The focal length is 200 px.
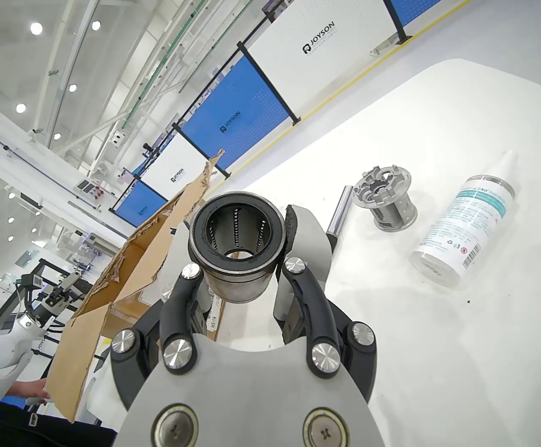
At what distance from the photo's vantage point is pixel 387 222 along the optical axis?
217mm

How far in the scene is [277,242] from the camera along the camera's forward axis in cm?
10.1

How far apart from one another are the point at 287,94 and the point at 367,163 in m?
2.685

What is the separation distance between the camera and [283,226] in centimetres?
10.6

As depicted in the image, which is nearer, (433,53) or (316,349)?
(316,349)

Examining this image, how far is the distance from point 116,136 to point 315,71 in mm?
4362

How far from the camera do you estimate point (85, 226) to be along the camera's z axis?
3.901 metres

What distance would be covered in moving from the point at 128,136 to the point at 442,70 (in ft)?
17.898

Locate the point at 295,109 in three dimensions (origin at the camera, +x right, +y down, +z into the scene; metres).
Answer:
(0.487, -1.433, 2.680)

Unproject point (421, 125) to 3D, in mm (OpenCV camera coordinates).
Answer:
(248, -140, 290)

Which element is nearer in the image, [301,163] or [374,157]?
[374,157]

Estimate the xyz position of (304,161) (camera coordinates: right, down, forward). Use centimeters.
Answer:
(10.7, -13.2, 47.9)

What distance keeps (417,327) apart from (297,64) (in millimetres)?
2893

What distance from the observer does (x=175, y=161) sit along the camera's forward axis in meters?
3.433

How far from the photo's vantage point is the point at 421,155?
0.257 m

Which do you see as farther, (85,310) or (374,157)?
(85,310)

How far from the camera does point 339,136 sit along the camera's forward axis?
1.437 feet

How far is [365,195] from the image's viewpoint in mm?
208

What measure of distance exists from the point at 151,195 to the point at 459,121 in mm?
4430

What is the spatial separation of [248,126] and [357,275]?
301.6 centimetres

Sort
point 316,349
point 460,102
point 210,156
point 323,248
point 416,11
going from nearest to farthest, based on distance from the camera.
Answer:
point 316,349 → point 323,248 → point 460,102 → point 416,11 → point 210,156

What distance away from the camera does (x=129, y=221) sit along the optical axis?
176.26 inches

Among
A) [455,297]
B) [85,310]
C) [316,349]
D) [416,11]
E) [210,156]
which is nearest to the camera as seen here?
[316,349]
